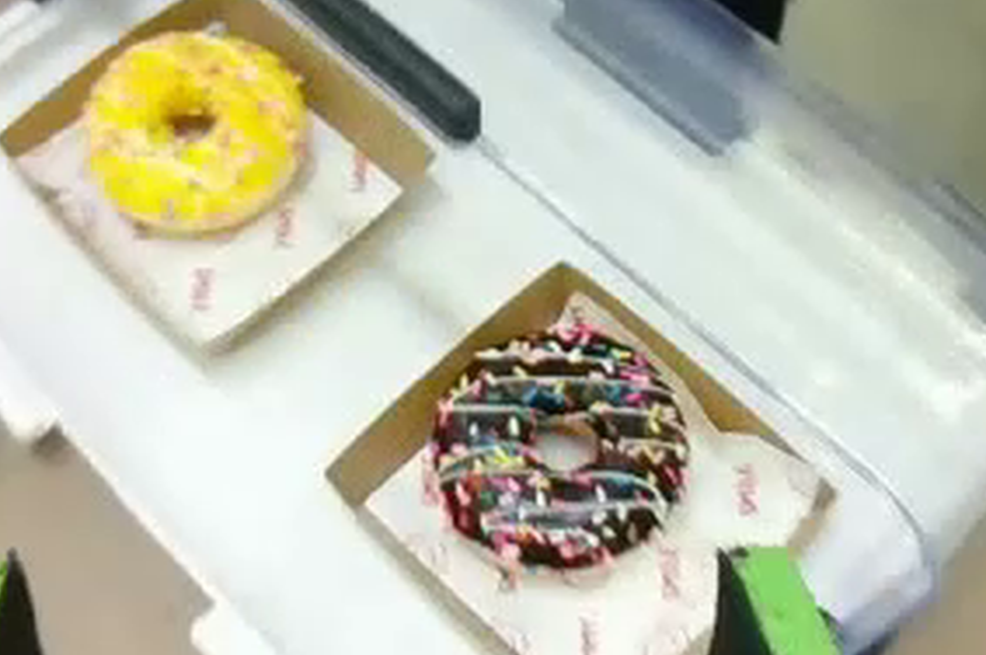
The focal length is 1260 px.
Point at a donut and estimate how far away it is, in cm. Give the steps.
Location: (534, 513)
Edge pixels: (441, 489), (679, 410)
Span in pixels = √((679 - 441)² + (489 - 410)²) = 251 px
Actual span ≈ 9.0 cm
Depth = focal length × actual span / span in pixels = 1260 × 9.0 / 251 = 45.2 cm
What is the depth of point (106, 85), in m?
0.52
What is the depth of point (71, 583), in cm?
45.0
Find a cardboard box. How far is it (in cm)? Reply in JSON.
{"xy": [210, 287], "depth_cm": 50.7}
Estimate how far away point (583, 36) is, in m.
0.38
